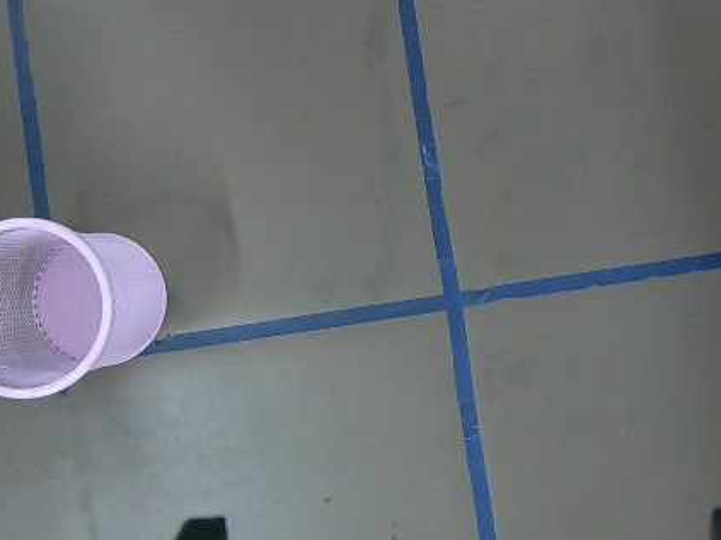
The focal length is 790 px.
Prompt: Not the pixel distance, the real one: how far is the point at x=62, y=155 from the point at x=640, y=118 in inches? Leave out the unit.
Response: 14.2

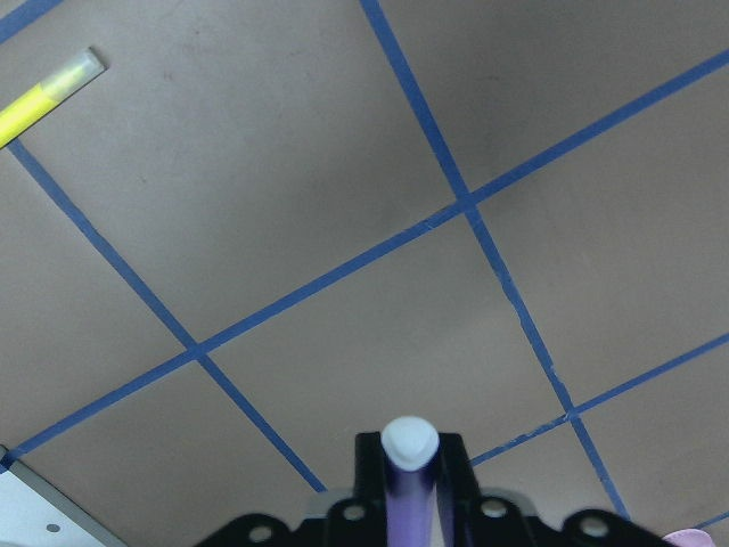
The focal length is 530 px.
Prompt: Not the pixel distance, the real one: how far is the point at x=365, y=155 from the point at x=672, y=359 in inches? Leave out the unit.
Response: 13.2

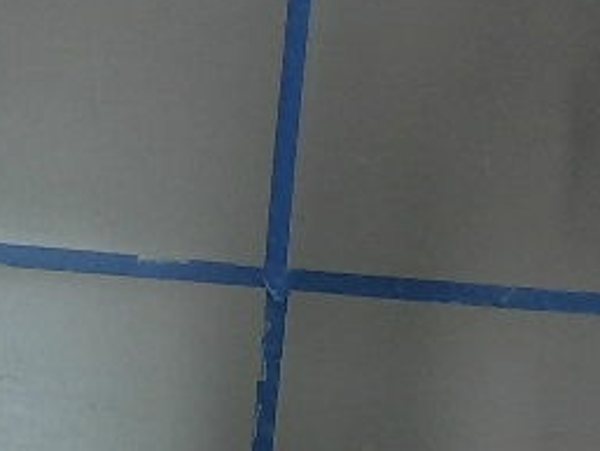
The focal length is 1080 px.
Prompt: Not the pixel distance, the real one: how far is the point at x=566, y=71 from the point at x=274, y=344 in inches? Leave out the unit.
Response: 7.0

